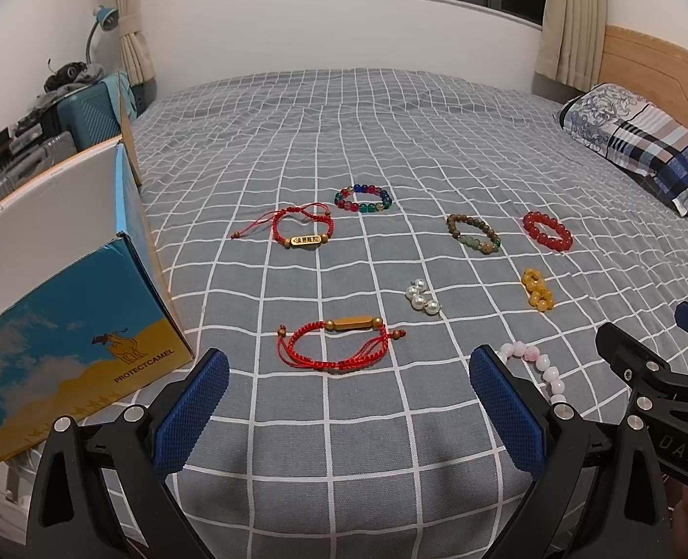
distance from the surface at (576,244) to the surface at (552,233) is roughly 0.04 metres
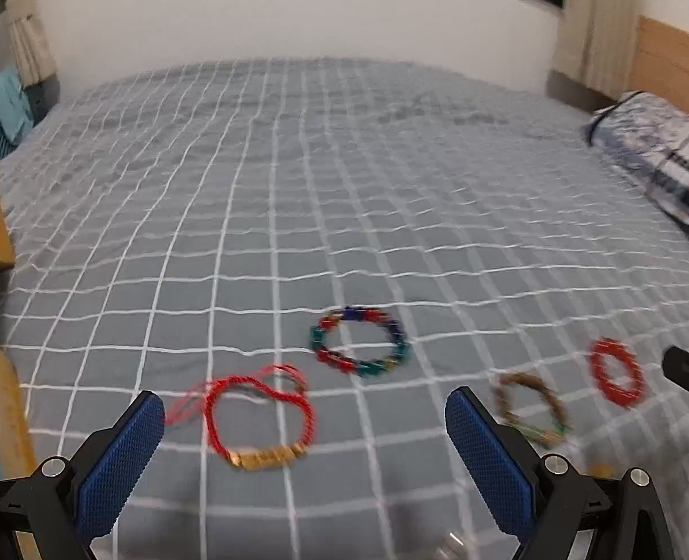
distance from the surface at (138,299) to the surface at (148,228) is roughly 0.12 metres
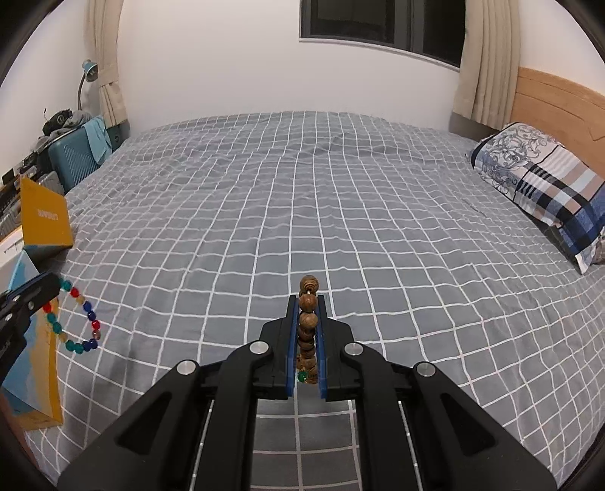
distance from the surface at (342,430) to the surface at (189,190) is roughly 0.58 metres
